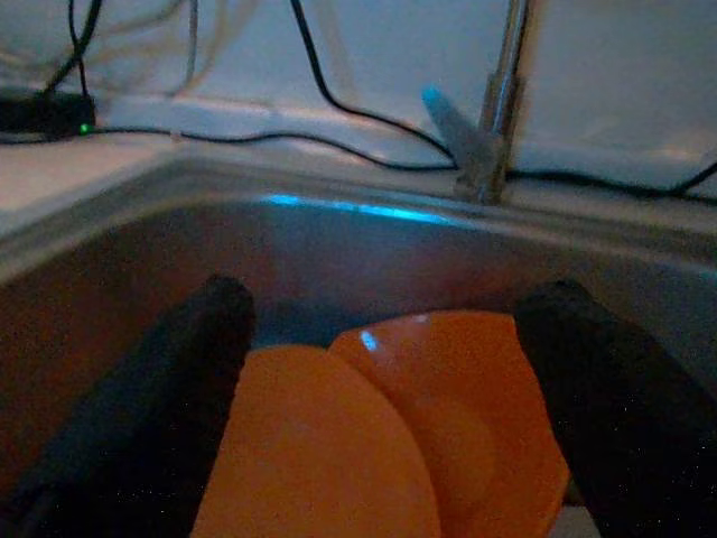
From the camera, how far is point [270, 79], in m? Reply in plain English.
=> The estimated depth of point [270, 79] from the camera is 0.418 metres.
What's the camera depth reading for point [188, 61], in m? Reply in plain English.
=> Relative to the camera, point [188, 61] sits at a depth of 0.430 metres.
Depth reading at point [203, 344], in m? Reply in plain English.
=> Point [203, 344] is at a depth of 0.074 metres.
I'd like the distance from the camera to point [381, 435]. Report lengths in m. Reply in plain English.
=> In camera coordinates, point [381, 435] has a depth of 0.314 metres.
